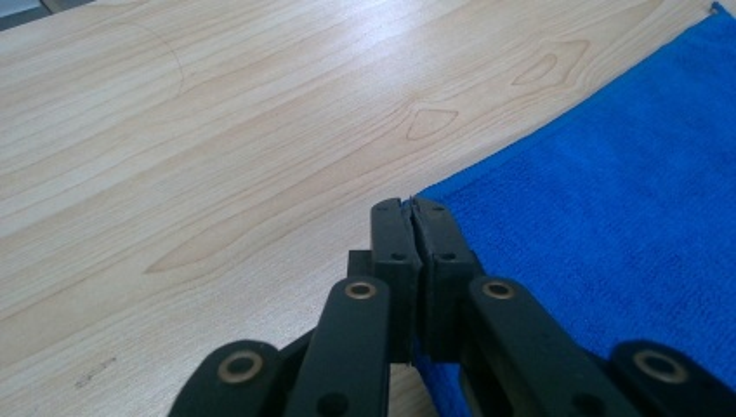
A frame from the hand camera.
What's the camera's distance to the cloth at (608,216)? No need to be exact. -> 0.16 m
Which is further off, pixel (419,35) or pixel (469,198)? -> pixel (419,35)
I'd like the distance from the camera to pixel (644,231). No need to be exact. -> 0.16 m
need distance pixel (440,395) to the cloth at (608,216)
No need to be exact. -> 0.11 m
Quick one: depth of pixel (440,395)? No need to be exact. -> 0.11 m
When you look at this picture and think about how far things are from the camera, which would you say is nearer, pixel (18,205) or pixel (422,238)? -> pixel (422,238)
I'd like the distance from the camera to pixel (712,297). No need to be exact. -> 0.15 m
